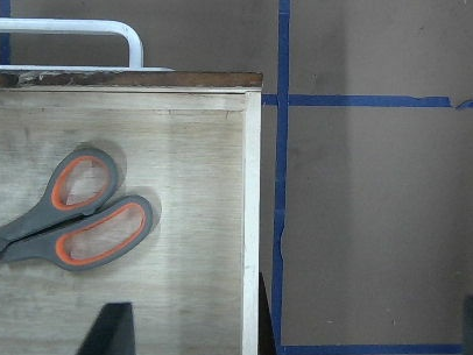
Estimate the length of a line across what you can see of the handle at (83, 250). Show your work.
True size ≈ 3.4 cm
Edges: (72, 222), (90, 267)
Size in pixels = √((90 − 72)² + (267 − 222)²) = 48 px
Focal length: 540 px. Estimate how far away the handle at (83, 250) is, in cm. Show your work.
Distance from the camera = focal length × true size / size in pixels = 540 × 3.4 / 48 = 38.2 cm
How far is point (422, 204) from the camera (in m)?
0.504
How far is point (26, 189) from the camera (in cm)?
37.5
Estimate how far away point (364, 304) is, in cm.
51.2
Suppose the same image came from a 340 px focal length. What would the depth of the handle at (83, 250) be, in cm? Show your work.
Distance from the camera = focal length × true size / size in pixels = 340 × 3.4 / 48 = 24.1 cm
